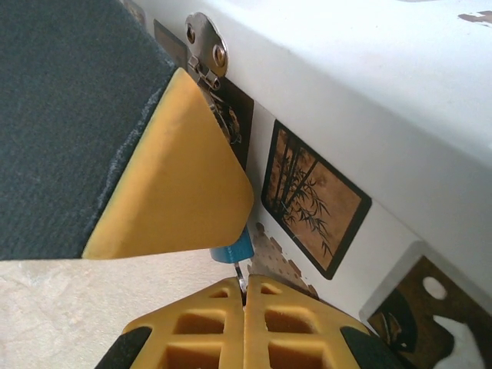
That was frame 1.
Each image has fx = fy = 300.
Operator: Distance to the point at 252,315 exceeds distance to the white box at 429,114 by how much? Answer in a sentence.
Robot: Along the optical axis, the point at 252,315 is offset behind the white box at 429,114 by 3.1 cm.
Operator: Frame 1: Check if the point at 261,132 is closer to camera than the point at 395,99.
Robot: No.
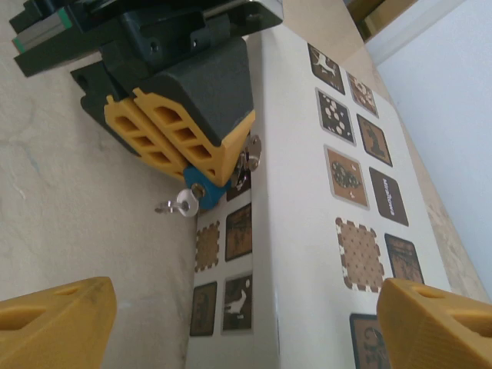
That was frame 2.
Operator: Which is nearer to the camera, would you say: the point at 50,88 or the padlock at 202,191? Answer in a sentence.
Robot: Of the point at 50,88 and the padlock at 202,191, the one in front from the camera's view is the padlock at 202,191.
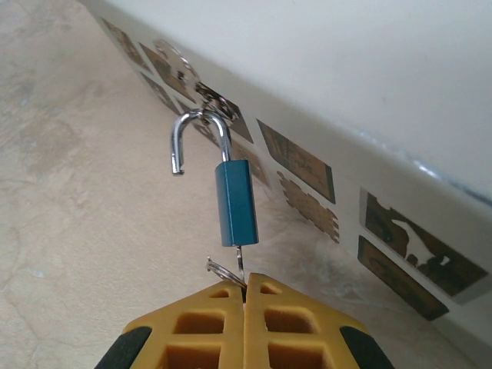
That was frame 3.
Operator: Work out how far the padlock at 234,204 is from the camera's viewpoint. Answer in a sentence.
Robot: The distance from the camera to the padlock at 234,204 comes out to 8.5 cm.
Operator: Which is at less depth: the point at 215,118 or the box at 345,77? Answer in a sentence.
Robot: Comparing the point at 215,118 and the box at 345,77, the smaller distance from the camera belongs to the box at 345,77.
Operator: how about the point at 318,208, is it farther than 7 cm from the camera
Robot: Yes.
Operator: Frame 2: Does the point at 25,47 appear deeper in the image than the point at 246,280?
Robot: No.
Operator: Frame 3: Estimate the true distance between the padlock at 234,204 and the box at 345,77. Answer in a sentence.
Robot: The box at 345,77 lies at a distance from the padlock at 234,204 of about 4.3 cm.
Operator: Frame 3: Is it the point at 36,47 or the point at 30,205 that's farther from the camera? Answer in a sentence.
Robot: Of the point at 36,47 and the point at 30,205, the one with the larger depth is the point at 36,47.
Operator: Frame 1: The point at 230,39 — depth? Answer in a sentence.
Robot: From where the picture was taken, the point at 230,39 is about 6.7 cm away.
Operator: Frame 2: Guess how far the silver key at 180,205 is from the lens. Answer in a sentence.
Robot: The distance from the camera to the silver key at 180,205 is 14.8 cm.
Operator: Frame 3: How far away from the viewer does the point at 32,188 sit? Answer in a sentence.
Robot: In camera coordinates, the point at 32,188 has a depth of 19.6 cm.
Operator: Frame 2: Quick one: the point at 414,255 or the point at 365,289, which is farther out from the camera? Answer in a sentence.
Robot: Of the point at 365,289 and the point at 414,255, the one sitting further away is the point at 414,255.
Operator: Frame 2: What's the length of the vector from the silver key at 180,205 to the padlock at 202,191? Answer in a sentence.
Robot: From the silver key at 180,205 to the padlock at 202,191 it is 1.4 cm.
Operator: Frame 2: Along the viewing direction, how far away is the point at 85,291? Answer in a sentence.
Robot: Relative to the camera, the point at 85,291 sits at a depth of 8.1 cm.
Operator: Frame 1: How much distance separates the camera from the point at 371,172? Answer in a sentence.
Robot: From the lens, the point at 371,172 is about 4.8 cm away.
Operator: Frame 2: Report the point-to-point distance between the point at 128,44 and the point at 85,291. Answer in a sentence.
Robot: The actual distance between the point at 128,44 and the point at 85,291 is close to 7.9 cm.
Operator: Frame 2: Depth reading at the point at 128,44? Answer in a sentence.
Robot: The distance from the camera to the point at 128,44 is 10.2 cm.
